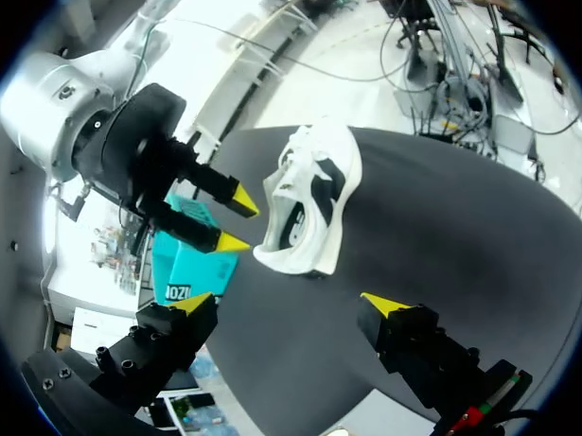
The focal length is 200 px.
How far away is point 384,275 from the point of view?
0.25m

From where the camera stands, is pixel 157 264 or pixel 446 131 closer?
pixel 157 264

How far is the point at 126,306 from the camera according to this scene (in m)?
2.24

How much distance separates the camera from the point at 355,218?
0.30m

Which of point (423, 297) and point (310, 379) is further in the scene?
point (310, 379)

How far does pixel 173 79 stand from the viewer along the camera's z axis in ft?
6.53

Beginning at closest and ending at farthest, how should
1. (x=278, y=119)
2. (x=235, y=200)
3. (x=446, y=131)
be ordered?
(x=235, y=200) < (x=446, y=131) < (x=278, y=119)

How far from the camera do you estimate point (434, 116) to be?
741 millimetres

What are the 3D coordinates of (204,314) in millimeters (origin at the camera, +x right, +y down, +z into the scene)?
(-43, 49, 86)

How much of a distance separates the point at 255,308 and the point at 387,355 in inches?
15.23

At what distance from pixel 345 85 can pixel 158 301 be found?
1.99 m

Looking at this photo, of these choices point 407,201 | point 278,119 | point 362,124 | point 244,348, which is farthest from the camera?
point 278,119

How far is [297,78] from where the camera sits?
209.5 centimetres

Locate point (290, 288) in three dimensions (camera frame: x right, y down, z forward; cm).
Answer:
(-0.2, 13.1, 35.4)

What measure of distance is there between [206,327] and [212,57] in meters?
3.48

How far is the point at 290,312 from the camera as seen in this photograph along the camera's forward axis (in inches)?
13.26

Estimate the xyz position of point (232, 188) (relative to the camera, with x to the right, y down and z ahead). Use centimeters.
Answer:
(-5.9, -3.0, 19.4)

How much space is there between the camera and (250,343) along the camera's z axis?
38.2 cm

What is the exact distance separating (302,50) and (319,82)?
1342 millimetres

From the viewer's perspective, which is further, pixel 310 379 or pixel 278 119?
pixel 278 119

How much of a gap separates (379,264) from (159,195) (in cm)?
27.4

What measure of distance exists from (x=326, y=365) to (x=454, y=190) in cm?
32.5

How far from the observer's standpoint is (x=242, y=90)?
8.940 feet
